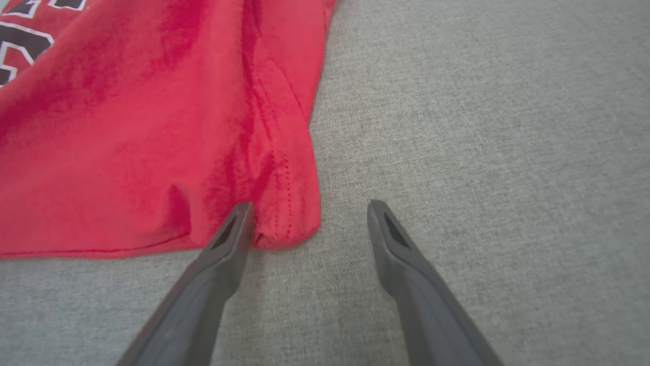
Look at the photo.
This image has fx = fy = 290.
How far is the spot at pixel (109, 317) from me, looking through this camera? 9.8 cm.
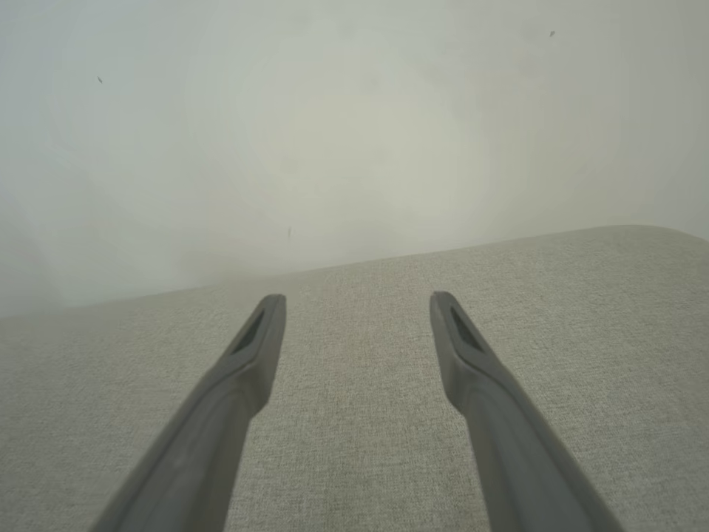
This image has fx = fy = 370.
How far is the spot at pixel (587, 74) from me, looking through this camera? 45.1 cm.
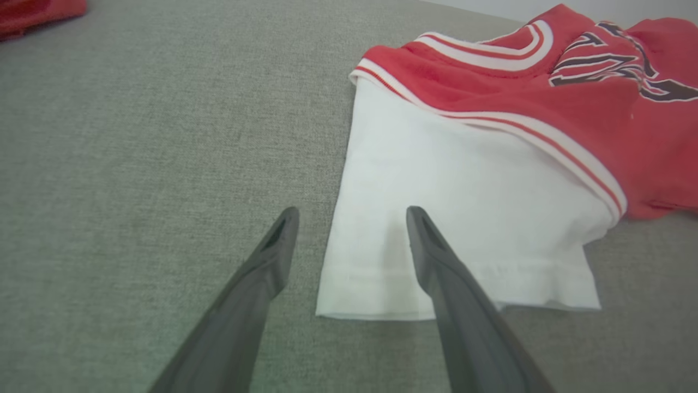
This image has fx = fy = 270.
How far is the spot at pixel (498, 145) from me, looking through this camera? 12.9 cm.
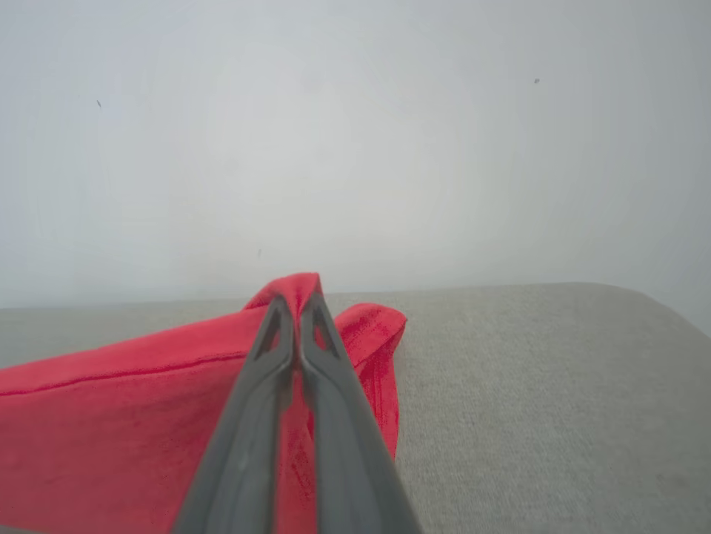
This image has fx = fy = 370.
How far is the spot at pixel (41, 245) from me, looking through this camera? 56.5 cm.
